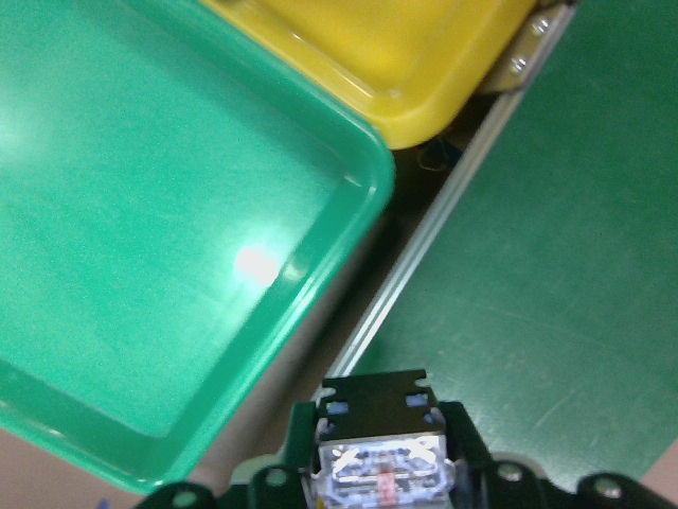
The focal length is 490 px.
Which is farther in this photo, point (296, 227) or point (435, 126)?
point (296, 227)

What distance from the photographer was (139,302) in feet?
0.890

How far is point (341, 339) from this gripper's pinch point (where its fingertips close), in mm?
127

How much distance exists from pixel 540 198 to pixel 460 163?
3.4cm

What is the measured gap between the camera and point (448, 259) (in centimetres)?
19.9

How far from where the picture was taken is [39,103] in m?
0.237

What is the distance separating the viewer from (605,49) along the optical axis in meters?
0.175

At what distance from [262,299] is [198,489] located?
0.165 m

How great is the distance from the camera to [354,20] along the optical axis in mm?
231

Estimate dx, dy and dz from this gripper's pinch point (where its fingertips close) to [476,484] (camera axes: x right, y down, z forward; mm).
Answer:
(20, -3, -44)

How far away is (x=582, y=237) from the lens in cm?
19.7

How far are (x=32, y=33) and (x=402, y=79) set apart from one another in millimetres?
174

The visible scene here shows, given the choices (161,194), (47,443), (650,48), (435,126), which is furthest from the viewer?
(47,443)

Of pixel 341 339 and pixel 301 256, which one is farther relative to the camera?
pixel 341 339

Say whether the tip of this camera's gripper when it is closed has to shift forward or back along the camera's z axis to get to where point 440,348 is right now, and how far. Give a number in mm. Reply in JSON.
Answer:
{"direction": "forward", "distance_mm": 51}

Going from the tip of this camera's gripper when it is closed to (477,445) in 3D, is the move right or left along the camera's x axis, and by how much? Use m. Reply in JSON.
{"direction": "right", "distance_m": 0.023}

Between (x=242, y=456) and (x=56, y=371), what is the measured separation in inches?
4.77

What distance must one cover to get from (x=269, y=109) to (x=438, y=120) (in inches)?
3.14

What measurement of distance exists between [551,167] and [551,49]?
0.042 m

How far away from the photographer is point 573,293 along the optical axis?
0.204 metres

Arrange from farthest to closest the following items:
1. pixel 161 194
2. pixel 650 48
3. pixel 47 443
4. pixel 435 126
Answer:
pixel 47 443, pixel 161 194, pixel 435 126, pixel 650 48

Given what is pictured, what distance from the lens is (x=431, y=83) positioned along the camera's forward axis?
22.1 centimetres

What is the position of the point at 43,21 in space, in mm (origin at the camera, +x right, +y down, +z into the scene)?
(-137, -107, 225)

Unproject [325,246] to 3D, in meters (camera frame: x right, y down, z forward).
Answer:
(-0.008, -0.004, 0.241)

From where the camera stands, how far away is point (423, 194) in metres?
0.260

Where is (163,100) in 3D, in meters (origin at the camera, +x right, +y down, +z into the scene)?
(-0.085, -0.074, 0.237)
